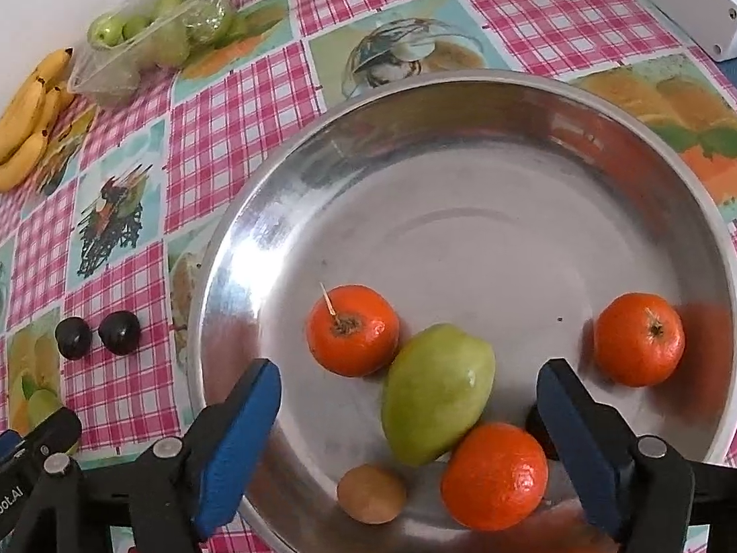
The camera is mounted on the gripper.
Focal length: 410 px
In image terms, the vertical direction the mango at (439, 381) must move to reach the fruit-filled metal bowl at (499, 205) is up.
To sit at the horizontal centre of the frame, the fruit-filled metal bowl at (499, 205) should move left.
